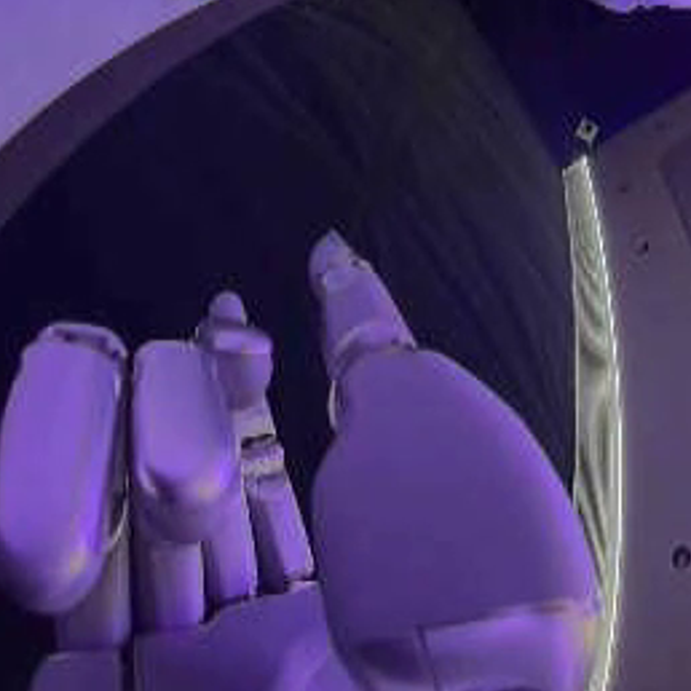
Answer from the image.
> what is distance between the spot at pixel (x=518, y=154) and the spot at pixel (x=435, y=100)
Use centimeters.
roughly 82.0 cm
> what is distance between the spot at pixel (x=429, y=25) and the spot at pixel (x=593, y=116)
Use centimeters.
roughly 161.6 cm
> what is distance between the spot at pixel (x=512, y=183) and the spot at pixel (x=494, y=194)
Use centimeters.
roughly 31.5 cm
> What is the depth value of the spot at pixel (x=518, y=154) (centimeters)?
roughly 185.7 cm
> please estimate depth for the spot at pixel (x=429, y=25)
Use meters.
roughly 1.574 m
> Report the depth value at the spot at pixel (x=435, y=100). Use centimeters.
roughly 133.1 cm
